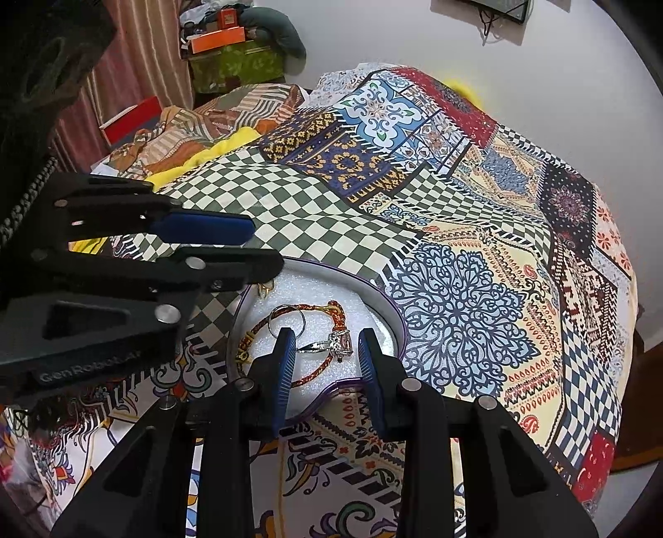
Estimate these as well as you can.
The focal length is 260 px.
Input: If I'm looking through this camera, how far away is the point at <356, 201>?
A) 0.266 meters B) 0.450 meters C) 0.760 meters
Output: A
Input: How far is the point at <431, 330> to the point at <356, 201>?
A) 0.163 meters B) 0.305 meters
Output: A
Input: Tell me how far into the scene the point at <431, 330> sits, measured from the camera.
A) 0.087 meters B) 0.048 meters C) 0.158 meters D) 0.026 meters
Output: C
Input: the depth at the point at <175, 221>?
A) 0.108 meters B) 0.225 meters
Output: A
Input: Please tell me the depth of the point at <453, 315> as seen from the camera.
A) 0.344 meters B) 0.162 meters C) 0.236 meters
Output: B
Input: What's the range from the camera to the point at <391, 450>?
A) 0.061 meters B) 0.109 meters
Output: B
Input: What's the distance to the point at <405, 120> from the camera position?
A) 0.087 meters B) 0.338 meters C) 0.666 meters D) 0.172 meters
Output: B
